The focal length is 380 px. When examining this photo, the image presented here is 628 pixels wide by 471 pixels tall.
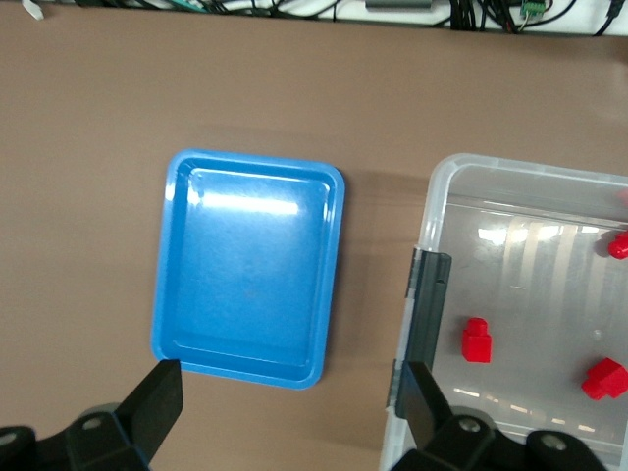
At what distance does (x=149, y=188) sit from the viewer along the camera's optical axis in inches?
23.37

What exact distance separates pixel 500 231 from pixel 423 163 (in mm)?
147

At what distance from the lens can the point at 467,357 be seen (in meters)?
0.519

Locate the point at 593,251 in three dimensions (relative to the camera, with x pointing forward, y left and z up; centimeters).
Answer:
(53.1, -38.9, -1.7)

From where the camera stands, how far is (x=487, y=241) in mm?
545

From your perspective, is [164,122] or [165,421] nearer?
[165,421]

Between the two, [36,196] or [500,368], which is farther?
[36,196]

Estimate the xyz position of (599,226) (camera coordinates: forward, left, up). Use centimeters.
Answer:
(52.6, -39.4, 1.9)

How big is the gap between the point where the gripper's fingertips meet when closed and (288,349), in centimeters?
43.4

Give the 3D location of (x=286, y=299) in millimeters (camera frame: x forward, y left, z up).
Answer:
(581, 47, -92)

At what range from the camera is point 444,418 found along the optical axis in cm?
11.3

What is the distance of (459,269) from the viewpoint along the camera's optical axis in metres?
0.552

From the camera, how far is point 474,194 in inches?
20.63

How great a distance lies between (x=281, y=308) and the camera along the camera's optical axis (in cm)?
58.3

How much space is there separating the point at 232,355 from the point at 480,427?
1.762ft

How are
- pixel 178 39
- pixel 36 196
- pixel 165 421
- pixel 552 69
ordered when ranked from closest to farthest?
pixel 165 421
pixel 552 69
pixel 178 39
pixel 36 196

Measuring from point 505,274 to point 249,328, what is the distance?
38.9 cm

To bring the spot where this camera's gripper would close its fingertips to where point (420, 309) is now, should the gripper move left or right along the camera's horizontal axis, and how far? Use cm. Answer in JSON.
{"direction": "right", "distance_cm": 11.8}

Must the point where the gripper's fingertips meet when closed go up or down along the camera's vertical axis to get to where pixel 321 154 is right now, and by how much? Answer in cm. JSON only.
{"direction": "up", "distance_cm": 18.8}

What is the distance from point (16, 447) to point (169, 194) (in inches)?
20.01

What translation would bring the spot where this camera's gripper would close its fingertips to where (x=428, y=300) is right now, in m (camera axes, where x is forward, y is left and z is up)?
(0.232, -0.126, -0.001)

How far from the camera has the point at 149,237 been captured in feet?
1.962

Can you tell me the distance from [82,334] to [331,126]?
20.51 inches

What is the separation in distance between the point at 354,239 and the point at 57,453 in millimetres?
486

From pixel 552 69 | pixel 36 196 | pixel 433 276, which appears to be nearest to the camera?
pixel 433 276

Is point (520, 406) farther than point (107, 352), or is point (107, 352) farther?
point (107, 352)

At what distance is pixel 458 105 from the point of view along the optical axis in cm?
54.1
